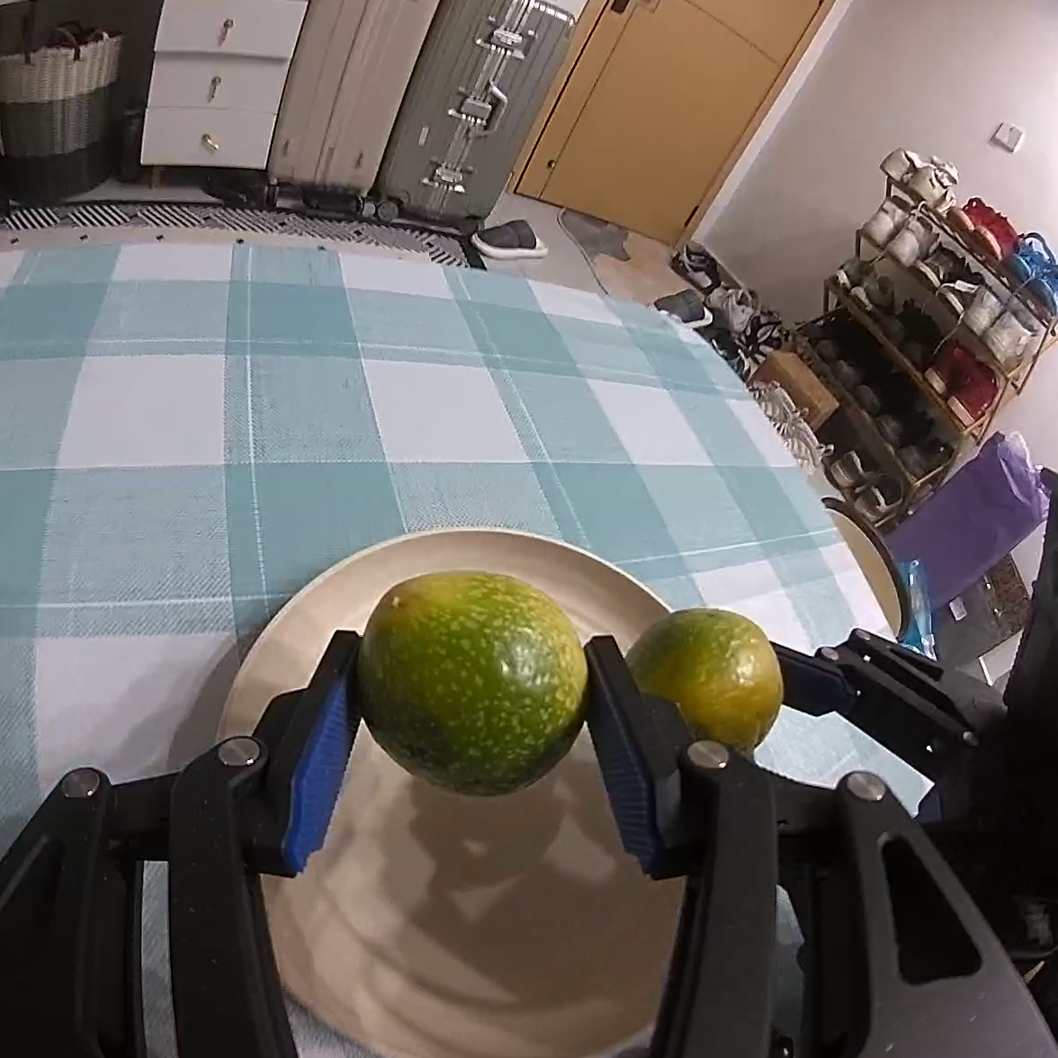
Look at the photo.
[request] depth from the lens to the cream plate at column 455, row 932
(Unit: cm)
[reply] 13.9 cm.
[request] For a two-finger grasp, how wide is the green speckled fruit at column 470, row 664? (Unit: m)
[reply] 0.045 m.
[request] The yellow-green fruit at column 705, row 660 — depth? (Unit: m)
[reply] 0.128 m.
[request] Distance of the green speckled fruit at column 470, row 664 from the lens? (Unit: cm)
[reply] 9.6 cm.
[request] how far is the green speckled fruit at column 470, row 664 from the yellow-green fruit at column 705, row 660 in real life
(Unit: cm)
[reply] 6.8 cm.
